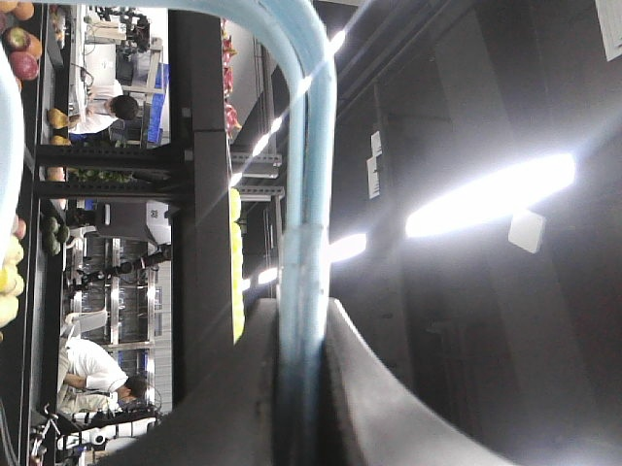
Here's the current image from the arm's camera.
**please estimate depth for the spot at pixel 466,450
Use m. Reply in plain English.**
It's about 0.06m away.

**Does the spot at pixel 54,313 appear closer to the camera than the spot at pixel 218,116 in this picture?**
No.

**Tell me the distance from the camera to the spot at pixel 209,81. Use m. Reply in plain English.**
Estimated at 1.51m.

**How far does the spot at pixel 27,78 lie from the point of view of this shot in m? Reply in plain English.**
Somewhere near 1.52m.

